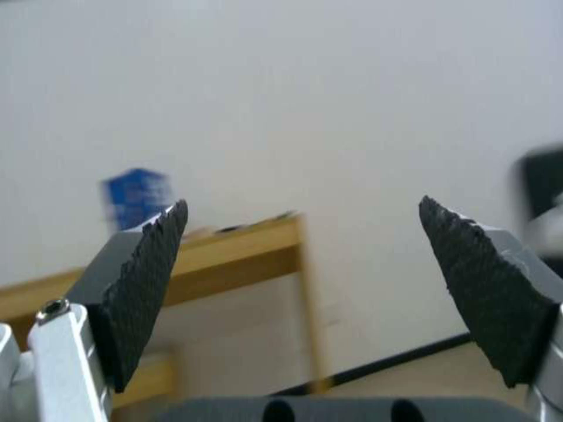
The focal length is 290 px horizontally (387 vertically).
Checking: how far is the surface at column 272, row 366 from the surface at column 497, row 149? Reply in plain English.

It comes to 1.91 metres.

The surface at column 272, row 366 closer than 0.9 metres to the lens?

Nope

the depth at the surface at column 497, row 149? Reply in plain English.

2.03 metres or so.

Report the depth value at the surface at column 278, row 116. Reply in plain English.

It's roughly 1.81 metres from the lens.

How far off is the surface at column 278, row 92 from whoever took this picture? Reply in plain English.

1.82 metres.

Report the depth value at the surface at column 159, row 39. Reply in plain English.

I'd say 1.74 metres.

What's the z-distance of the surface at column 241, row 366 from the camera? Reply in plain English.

Somewhere near 1.73 metres.

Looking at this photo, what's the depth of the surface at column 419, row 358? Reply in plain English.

1.86 metres or so.

